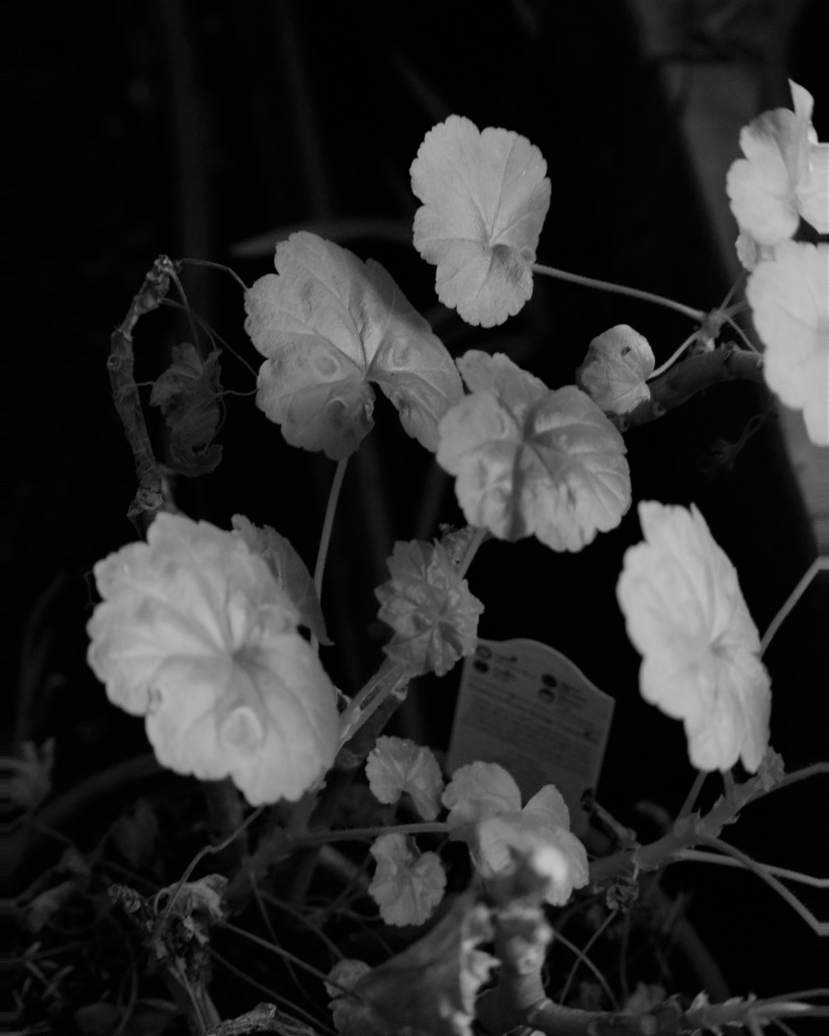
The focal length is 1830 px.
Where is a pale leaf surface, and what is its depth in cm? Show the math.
Pixel: (213, 660)
Opposite edges: (130, 544), (304, 790)
Size in the image = √((304 - 130)² + (790 - 544)²) = 301 px
Real size ≈ 8.7 cm
Distance = focal length × real size / size in the image = 1830 × 8.7 / 301 = 52.9 cm
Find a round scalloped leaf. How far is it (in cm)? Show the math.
Pixel: (695, 637)
Opposite edges: (651, 501), (748, 770)
Size in the image = √((748 - 651)² + (770 - 501)²) = 286 px
Real size ≈ 8.3 cm
Distance = focal length × real size / size in the image = 1830 × 8.3 / 286 = 53.1 cm
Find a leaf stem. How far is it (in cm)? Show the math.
Pixel: (328, 531)
Opposite edges: (314, 650), (340, 459)
Size in the image = √((340 - 314)² + (650 - 459)²) = 193 px
Real size ≈ 6.4 cm
Distance = focal length × real size / size in the image = 1830 × 6.4 / 193 = 60.7 cm
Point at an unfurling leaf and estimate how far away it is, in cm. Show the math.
Pixel: (343, 350)
Opposite edges: (272, 273), (434, 449)
Size in the image = √((434 - 272)² + (449 - 273)²) = 239 px
Real size ≈ 7.9 cm
Distance = focal length × real size / size in the image = 1830 × 7.9 / 239 = 60.5 cm
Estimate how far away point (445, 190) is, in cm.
60.5
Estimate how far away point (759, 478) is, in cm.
79.5
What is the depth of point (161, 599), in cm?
53.1
